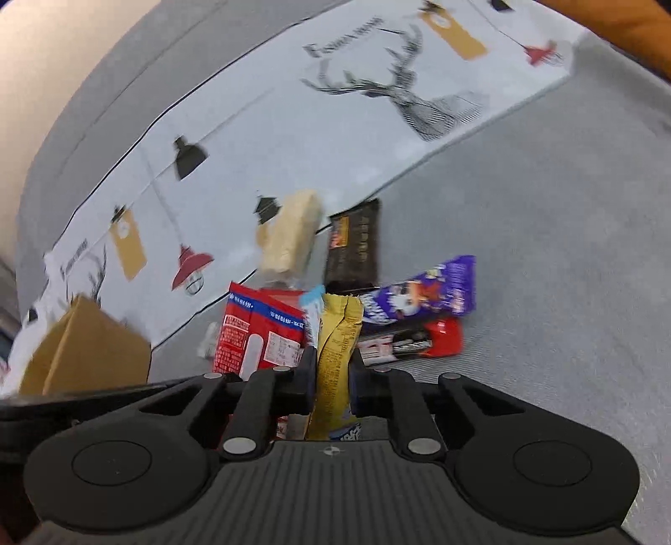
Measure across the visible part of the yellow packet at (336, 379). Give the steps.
Actual span ≈ 5.7 cm
Opposite edges: (330, 431), (347, 296)
Span in pixels = sqrt((347 - 330)^2 + (431 - 296)^2) = 136 px
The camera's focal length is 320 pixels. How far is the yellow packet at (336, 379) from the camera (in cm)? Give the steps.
Depth = focal length * actual span / span in pixels = 320 * 5.7 / 136 = 13.4 cm
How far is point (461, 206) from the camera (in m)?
0.25
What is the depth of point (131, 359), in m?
0.35
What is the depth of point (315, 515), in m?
0.04
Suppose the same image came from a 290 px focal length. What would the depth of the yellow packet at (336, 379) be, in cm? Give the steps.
Depth = focal length * actual span / span in pixels = 290 * 5.7 / 136 = 12.2 cm
